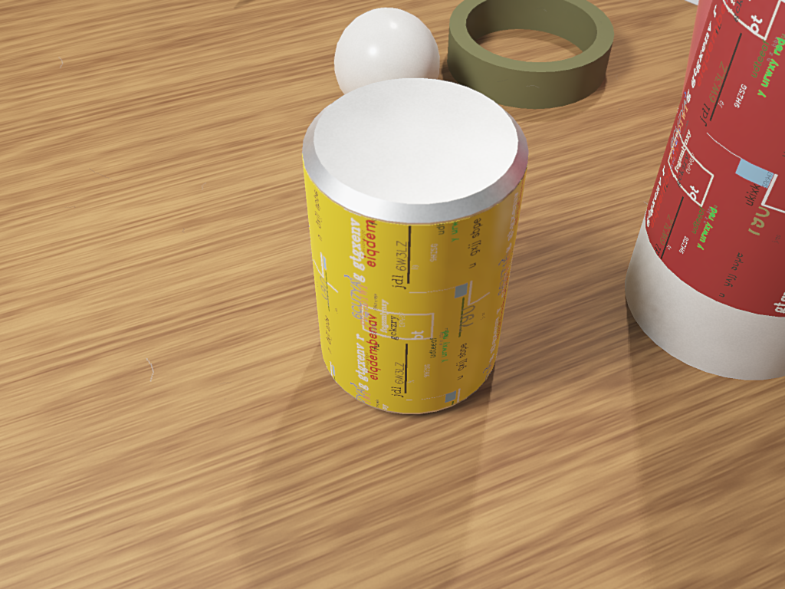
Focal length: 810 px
> Work out how far point (224, 102) is from the camera's viewpoint.
That's 46.3 centimetres.
> Which is the more faraway one, the can at pixel (412, 238) or the ball at pixel (385, 50)?
the ball
> Please tell me the depth of point (673, 37) as seen from the camera.
Point (673, 37) sits about 51.1 centimetres away.
> Estimate depth: point (664, 127).
Its depth is about 44.9 centimetres.
> What's the as-the-crow-flies distance from point (224, 102) to the ball at pixel (385, 50)?
It's about 10.7 centimetres.
> Depth reading at point (250, 316)?
Depth: 35.7 centimetres.
